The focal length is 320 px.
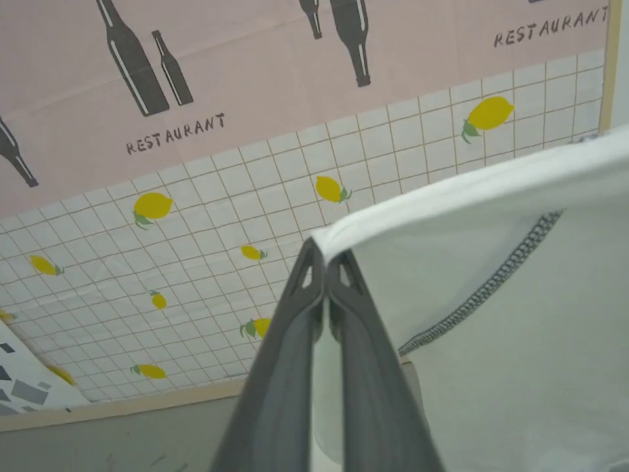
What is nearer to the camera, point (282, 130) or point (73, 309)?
point (282, 130)

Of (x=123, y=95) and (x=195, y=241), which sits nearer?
(x=123, y=95)

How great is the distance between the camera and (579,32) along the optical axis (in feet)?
1.471

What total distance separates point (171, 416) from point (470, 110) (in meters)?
1.004

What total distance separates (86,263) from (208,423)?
49.6 centimetres

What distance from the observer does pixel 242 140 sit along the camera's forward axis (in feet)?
1.710

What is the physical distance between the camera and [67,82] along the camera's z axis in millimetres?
468

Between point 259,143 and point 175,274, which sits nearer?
point 259,143

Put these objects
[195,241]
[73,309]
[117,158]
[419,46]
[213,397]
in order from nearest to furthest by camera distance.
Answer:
[419,46], [117,158], [195,241], [73,309], [213,397]

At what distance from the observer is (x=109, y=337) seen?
743 mm

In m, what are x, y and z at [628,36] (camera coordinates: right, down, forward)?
(0.496, -0.314, 0.468)

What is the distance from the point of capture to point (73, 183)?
54.9cm

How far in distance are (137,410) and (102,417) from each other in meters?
0.120

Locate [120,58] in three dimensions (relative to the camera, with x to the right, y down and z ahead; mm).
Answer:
(-286, -261, 455)

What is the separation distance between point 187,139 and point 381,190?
340mm

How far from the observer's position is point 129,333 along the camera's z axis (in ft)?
2.415

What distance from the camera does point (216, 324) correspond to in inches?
28.60

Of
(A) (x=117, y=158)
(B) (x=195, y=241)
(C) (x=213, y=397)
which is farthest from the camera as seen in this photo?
(C) (x=213, y=397)

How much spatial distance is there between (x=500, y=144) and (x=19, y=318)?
3.456 ft

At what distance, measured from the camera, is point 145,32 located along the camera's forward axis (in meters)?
0.439

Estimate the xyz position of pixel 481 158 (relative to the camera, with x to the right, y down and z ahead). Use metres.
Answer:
(0.285, -0.132, 0.544)

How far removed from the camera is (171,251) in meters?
0.625

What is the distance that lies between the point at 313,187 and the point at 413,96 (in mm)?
217
